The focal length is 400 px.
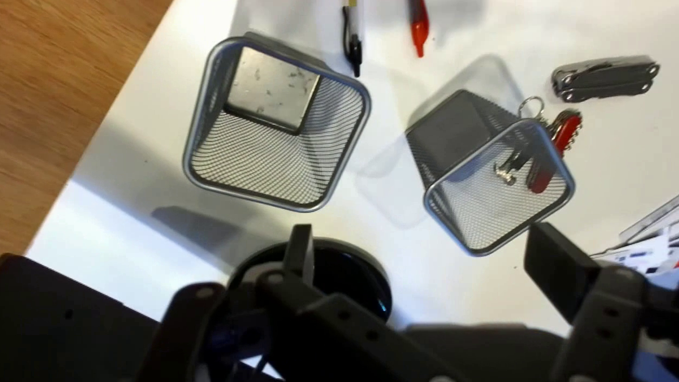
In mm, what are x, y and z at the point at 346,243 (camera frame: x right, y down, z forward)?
(8, 59, 439)

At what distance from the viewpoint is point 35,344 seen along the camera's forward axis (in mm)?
237

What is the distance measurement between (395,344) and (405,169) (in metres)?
0.330

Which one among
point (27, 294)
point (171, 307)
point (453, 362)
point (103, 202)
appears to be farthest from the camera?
point (103, 202)

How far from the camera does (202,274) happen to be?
0.434 meters

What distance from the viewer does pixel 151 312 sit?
0.454 meters

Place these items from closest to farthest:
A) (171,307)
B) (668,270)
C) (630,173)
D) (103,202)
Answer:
(171,307)
(103,202)
(630,173)
(668,270)

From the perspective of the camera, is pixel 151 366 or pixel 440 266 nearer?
pixel 151 366

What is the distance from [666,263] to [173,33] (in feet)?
2.198

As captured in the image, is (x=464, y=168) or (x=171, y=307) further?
(x=464, y=168)

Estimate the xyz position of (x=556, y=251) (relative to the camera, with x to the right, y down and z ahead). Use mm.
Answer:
(75, 21, 136)

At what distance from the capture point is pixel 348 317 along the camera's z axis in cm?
9.1

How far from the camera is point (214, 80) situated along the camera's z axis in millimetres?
232

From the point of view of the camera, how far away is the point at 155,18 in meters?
0.941

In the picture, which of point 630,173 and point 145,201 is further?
point 630,173

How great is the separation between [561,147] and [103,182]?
442 millimetres

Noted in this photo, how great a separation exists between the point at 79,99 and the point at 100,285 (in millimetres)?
784

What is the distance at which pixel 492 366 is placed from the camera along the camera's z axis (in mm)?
83

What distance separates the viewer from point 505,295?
1.759ft

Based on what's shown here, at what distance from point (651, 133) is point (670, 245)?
201 millimetres

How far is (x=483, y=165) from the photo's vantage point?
1.354 ft

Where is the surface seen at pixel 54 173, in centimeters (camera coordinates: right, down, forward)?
(-77.9, -4.7, 109.8)

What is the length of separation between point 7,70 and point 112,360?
1.018 m
